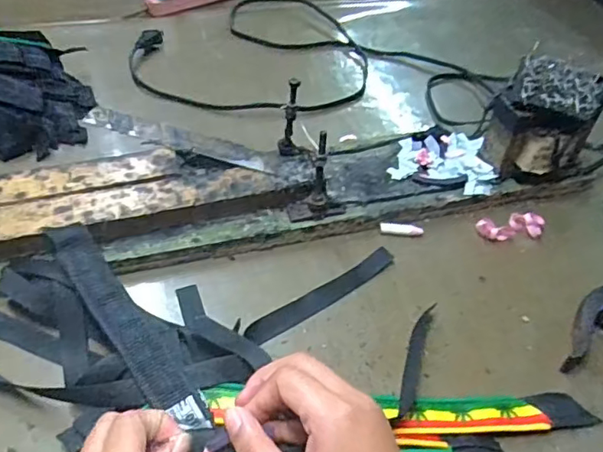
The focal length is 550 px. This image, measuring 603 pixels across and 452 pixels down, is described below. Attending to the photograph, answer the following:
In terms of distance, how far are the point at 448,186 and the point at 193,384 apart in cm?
29.8

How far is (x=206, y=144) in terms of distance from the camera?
1.634 feet

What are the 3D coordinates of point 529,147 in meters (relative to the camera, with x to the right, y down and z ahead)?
(0.208, -0.072, 0.501)

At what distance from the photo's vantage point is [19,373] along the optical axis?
1.218ft

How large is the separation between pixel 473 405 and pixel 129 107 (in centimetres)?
44.7

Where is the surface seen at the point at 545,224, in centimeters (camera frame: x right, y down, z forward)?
(22.6, -0.1, 51.0)

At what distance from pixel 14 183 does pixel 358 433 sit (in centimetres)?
34.0

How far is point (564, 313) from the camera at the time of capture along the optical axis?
1.424ft

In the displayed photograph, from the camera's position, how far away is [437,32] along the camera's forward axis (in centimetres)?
80.8

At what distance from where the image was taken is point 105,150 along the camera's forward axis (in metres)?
0.55

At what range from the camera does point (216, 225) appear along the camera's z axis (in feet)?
1.50

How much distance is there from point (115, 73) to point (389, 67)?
0.34m

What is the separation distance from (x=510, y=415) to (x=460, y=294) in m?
0.11

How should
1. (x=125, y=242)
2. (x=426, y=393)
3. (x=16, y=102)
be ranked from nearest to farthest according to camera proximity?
(x=426, y=393), (x=125, y=242), (x=16, y=102)

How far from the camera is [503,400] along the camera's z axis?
14.86 inches

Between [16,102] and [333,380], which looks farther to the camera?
[16,102]

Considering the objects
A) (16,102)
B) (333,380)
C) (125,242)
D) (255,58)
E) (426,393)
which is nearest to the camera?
(333,380)

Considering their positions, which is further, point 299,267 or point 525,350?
point 299,267

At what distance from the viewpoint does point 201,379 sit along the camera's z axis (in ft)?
1.13

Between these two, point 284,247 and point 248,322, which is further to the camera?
point 284,247

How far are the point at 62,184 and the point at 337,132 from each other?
0.930 feet

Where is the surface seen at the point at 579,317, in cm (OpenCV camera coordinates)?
(21.3, 7.0, 42.2)

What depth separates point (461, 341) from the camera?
41.4 centimetres
